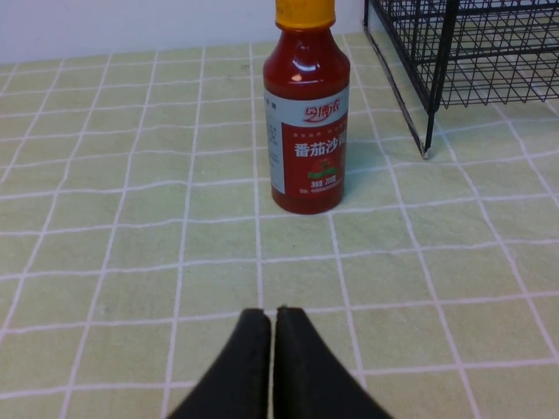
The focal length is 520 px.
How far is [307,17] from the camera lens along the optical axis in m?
0.279

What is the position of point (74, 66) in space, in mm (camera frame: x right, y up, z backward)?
(-210, 146, -535)

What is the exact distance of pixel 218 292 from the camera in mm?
305

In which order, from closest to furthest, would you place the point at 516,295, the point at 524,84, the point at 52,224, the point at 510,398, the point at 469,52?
1. the point at 510,398
2. the point at 516,295
3. the point at 52,224
4. the point at 524,84
5. the point at 469,52

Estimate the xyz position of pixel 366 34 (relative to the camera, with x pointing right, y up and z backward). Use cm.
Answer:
(9.0, 18.3, -55.6)

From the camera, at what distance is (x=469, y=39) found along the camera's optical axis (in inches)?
20.90

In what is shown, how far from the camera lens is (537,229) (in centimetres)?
33.2

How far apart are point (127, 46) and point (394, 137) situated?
306 millimetres

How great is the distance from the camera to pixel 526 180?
368 millimetres

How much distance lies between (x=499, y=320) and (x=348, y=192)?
129 mm

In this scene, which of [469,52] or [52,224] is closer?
[52,224]

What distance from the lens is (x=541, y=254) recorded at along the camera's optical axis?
31.7cm

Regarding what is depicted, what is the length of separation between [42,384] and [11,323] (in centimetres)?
4.9

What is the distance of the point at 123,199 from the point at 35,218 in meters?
0.061

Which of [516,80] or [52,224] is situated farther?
[516,80]

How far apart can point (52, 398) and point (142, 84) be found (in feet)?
1.063

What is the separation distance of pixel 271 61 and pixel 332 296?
0.458 feet

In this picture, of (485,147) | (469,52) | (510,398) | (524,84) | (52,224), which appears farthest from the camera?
(469,52)

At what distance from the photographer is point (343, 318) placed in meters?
0.288

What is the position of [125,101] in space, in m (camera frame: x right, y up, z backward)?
(-0.140, 0.098, -0.477)

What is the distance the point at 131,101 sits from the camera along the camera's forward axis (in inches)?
18.74

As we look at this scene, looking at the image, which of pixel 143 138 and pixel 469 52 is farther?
pixel 469 52

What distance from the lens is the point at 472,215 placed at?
0.344m
